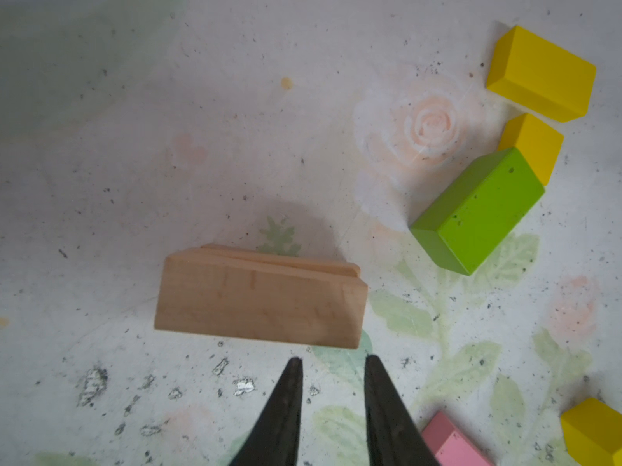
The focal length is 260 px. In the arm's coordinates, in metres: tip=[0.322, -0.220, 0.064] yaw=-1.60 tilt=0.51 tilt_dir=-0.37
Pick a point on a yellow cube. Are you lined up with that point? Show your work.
Yellow cube: at (537, 75)
Going straight down, the gripper lands at: (314, 323)
Gap right in the image ≈ 0.126 m
Gap up in the image ≈ 0.132 m
Image right, in the arm's axes = (cos(yaw), sin(yaw)) = (cos(-1.60), sin(-1.60)) = (-0.029, -1.000)
Image up, in the arm's axes = (-sin(yaw), cos(yaw)) = (1.000, -0.029)
Move = gap right * image right + gap up * image up = 0.126 * (-0.029, -1.000) + 0.132 * (1.000, -0.029) = (0.128, -0.130) m
New position = tip + move = (0.322, -0.220) + (0.128, -0.130) = (0.450, -0.350) m
Distance to move = sqrt(0.128^2 + (-0.130)^2) = 0.182 m
Lined up (within 0.02 m)? 0.182 >= 0.02, so no
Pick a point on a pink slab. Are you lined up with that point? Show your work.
Pink slab: at (441, 440)
Going straight down, the gripper lands at: (314, 323)
Gap right in the image ≈ 0.071 m
Gap up in the image ≈ -0.062 m
Image right, in the arm's axes = (cos(yaw), sin(yaw)) = (cos(-1.60), sin(-1.60)) = (-0.029, -1.000)
Image up, in the arm's axes = (-sin(yaw), cos(yaw)) = (1.000, -0.029)
Move = gap right * image right + gap up * image up = 0.071 * (-0.029, -1.000) + (-0.062) * (1.000, -0.029) = (-0.064, -0.069) m
New position = tip + move = (0.322, -0.220) + (-0.064, -0.069) = (0.258, -0.289) m
Distance to move = sqrt((-0.064)^2 + (-0.069)^2) = 0.094 m
Lined up (within 0.02 m)? 0.094 >= 0.02, so no
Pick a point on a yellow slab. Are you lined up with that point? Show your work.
Yellow slab: at (529, 134)
Going straight down, the gripper lands at: (314, 323)
Gap right in the image ≈ 0.122 m
Gap up in the image ≈ 0.100 m
Image right, in the arm's axes = (cos(yaw), sin(yaw)) = (cos(-1.60), sin(-1.60)) = (-0.029, -1.000)
Image up, in the arm's axes = (-sin(yaw), cos(yaw)) = (1.000, -0.029)
Move = gap right * image right + gap up * image up = 0.122 * (-0.029, -1.000) + 0.100 * (1.000, -0.029) = (0.096, -0.125) m
New position = tip + move = (0.322, -0.220) + (0.096, -0.125) = (0.418, -0.345) m
Distance to move = sqrt(0.096^2 + (-0.125)^2) = 0.158 m
Lined up (within 0.02 m)? 0.158 >= 0.02, so no
